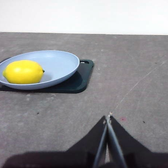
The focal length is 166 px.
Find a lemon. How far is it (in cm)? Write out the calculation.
Pixel: (23, 72)
Edges: (23, 60), (23, 84)
Size in the image = 84 − 60 = 24 px
Real size ≈ 5.1 cm
Depth = focal length × real size / size in the image = 166 × 5.1 / 24 = 35.3 cm
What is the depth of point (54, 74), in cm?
42.2
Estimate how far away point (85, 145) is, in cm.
8.5
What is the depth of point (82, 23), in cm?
71.8
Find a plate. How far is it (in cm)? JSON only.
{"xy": [62, 63], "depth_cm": 45.9}
